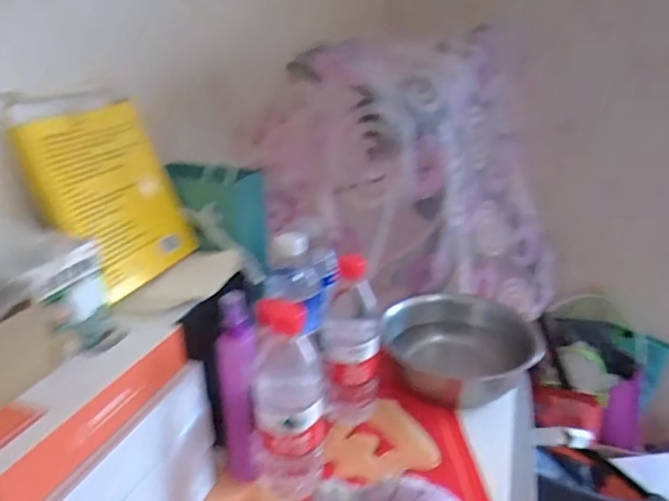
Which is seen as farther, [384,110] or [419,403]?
[419,403]

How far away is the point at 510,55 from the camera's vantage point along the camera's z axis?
942 mm

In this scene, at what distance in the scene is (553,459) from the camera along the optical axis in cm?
105.6

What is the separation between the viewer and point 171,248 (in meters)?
0.586

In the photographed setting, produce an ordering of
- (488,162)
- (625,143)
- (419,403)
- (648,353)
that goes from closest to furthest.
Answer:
1. (419,403)
2. (488,162)
3. (625,143)
4. (648,353)

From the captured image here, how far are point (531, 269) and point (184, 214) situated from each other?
68.6 cm

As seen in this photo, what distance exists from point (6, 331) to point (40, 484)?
108 millimetres

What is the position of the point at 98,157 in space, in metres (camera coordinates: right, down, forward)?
(-0.233, -0.092, 0.525)

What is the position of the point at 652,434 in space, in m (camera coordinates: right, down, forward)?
(1.001, 0.581, 1.651)

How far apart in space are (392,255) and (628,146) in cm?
90.4

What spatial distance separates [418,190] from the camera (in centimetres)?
66.6

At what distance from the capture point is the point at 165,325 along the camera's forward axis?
47.8 centimetres

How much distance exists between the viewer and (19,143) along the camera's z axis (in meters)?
0.461

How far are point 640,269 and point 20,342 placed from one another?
5.100 ft

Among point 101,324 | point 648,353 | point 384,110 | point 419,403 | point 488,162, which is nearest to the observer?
point 101,324

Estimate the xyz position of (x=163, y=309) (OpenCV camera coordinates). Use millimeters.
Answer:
(-161, 56, 503)

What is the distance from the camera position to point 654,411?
163.3 cm

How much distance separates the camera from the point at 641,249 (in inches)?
57.13

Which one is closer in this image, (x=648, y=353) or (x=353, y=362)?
(x=353, y=362)

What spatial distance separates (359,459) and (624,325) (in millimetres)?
1309

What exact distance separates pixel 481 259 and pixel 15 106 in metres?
0.700

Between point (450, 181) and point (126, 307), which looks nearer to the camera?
point (126, 307)

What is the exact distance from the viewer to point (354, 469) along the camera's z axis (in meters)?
0.570
